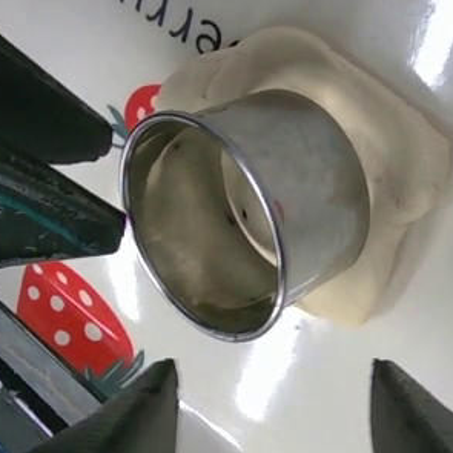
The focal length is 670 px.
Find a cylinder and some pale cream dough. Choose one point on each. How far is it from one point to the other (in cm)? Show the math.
Cylinder: pixel (237, 152), depth ≈ 14.8 cm
Pale cream dough: pixel (281, 60), depth ≈ 17.4 cm
Gap in the image plane ≈ 3.2 cm
Depth gap = 17.4 - 14.8 = 2.6 cm
Straight-line distance = sqrt(gap in the image plane^2 + depth gap^2) = sqrt(3.2^2 + 2.6^2) = 4.1 cm
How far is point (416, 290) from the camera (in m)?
0.186
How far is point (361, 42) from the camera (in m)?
0.165
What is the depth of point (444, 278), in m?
0.179
